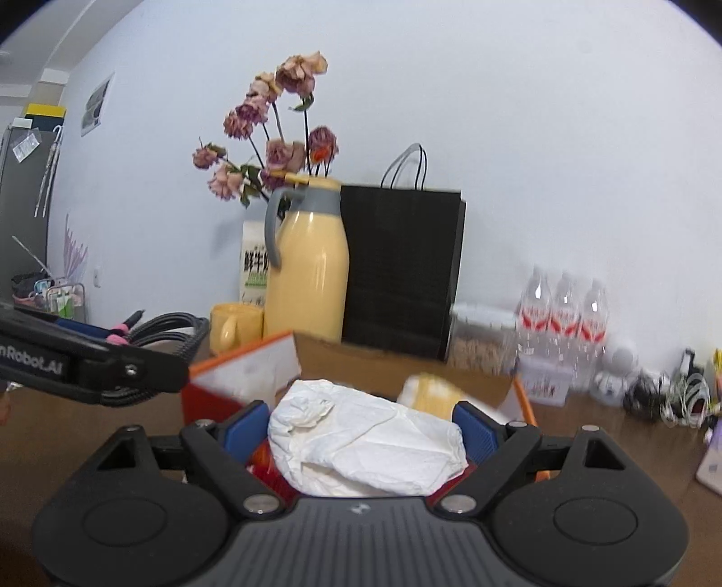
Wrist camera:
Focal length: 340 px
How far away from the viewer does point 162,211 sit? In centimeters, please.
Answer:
99.2 centimeters
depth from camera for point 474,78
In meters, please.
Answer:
0.566 meters
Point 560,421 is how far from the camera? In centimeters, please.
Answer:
44.0 centimeters
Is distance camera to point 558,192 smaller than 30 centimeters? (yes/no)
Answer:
no
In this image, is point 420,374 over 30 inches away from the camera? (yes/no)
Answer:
no
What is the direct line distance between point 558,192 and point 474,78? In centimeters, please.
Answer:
31.6 centimeters
